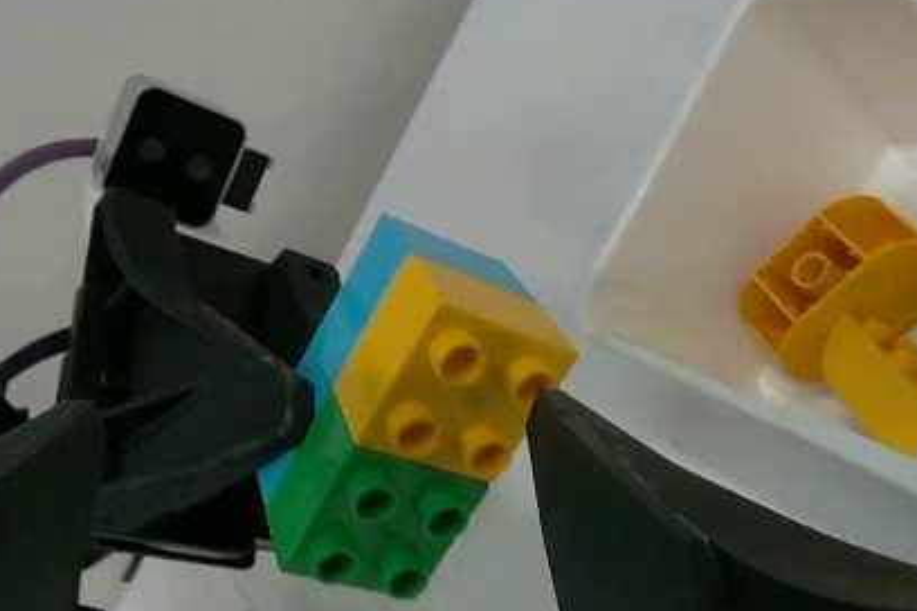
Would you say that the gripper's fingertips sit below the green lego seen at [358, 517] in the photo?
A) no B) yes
A)
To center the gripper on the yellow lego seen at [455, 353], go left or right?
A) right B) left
A)
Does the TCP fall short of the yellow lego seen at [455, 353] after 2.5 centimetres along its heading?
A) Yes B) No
B)
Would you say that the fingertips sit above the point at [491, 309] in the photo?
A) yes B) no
B)
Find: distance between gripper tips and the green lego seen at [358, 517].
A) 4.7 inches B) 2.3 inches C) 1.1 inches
C)
